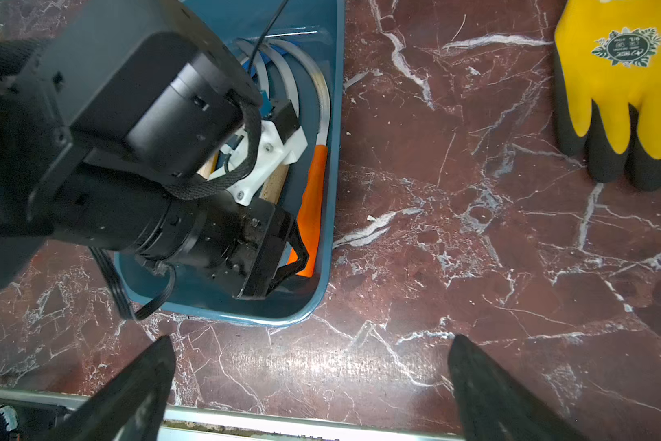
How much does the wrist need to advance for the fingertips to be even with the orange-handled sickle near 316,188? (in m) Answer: 0.228
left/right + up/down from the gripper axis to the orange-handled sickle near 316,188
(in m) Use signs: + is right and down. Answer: 0.007, 0.052
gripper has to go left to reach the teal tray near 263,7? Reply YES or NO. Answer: YES
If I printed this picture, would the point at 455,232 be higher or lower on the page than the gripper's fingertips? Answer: higher
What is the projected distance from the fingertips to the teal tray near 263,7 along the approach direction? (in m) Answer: 0.353
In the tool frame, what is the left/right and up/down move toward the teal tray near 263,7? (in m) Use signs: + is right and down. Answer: -0.061, -0.128
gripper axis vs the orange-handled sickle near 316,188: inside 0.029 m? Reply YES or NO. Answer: NO
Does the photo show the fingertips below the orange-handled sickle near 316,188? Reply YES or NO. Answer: YES
